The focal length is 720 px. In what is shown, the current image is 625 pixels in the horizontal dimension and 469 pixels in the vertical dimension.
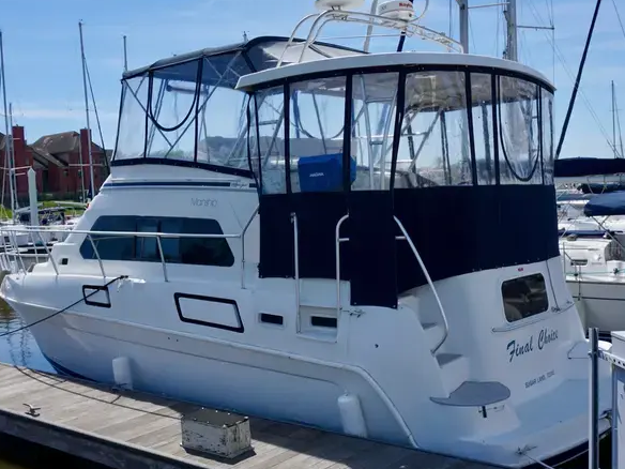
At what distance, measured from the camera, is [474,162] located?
6403mm

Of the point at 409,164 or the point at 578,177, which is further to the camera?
the point at 578,177

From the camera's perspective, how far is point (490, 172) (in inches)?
256

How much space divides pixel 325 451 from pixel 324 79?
10.3 ft

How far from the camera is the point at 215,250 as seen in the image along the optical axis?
24.1ft

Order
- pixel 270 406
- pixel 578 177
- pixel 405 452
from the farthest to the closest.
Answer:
pixel 578 177 > pixel 270 406 > pixel 405 452

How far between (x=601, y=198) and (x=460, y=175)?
6.55 meters

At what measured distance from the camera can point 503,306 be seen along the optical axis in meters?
6.39

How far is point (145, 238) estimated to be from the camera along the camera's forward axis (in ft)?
26.5

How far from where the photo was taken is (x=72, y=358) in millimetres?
8999

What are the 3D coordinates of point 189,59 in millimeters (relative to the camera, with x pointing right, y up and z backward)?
(-1359, 1941, -7969)

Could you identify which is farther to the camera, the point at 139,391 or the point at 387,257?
the point at 139,391

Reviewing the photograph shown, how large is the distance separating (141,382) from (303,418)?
7.41 feet

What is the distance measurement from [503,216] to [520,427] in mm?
1841

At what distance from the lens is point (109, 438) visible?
20.9 ft

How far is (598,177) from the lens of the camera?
1224 cm

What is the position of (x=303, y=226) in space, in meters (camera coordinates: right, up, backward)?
(-0.08, 0.07, -6.45)

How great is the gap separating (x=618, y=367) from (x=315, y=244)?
10.8 ft

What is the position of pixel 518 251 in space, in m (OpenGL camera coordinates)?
(1.90, -0.15, -6.63)

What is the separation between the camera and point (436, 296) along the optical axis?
580 cm

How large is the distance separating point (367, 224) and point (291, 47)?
275 cm

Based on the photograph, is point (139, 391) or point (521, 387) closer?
point (521, 387)

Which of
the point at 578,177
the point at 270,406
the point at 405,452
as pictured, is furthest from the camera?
the point at 578,177
